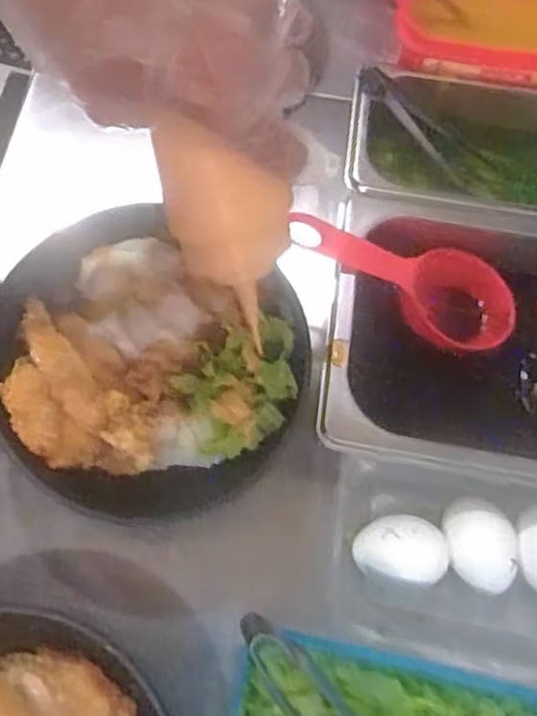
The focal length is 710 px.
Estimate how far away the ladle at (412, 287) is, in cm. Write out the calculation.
Endpoints: (293, 243), (513, 296)
Real span ≈ 13.9 cm
Span in the image = √((513 − 293)² + (296 − 243)²) = 226 px
Depth = focal length × real span ÷ span in the image = 710 × 13.9 ÷ 226 = 43.7 cm
